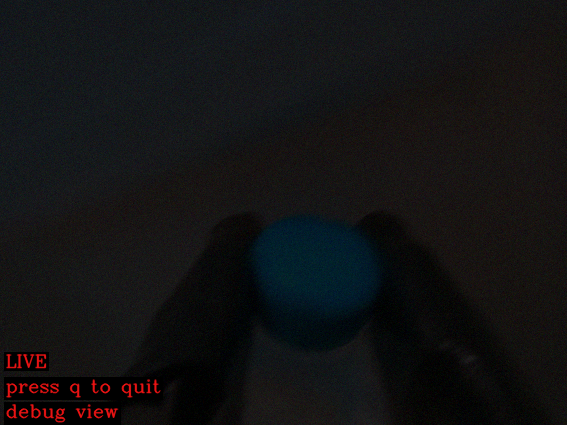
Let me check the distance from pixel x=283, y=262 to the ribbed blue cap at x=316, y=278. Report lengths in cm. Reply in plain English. Measured point to point, pixel x=283, y=262 and the ribbed blue cap at x=316, y=278 are 0.8 cm apart.
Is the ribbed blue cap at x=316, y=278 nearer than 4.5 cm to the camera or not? No
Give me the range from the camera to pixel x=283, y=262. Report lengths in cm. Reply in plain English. The depth of pixel x=283, y=262 is 7.5 cm.
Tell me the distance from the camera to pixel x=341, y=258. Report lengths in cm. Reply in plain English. The image puts pixel x=341, y=258 at a depth of 7.6 cm.
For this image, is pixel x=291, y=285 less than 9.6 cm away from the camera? Yes
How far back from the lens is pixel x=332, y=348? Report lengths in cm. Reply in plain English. Measured from the camera, pixel x=332, y=348 is 7.3 cm away.
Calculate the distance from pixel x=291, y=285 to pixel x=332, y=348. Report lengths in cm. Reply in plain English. The Euclidean distance from pixel x=291, y=285 to pixel x=332, y=348 measures 1.6 cm.
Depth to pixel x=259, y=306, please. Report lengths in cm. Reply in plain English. Judging by eye, pixel x=259, y=306 is 7.4 cm from the camera.
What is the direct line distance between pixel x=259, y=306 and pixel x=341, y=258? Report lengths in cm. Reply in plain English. In the real scene, pixel x=259, y=306 and pixel x=341, y=258 are separated by 2.0 cm, point to point.
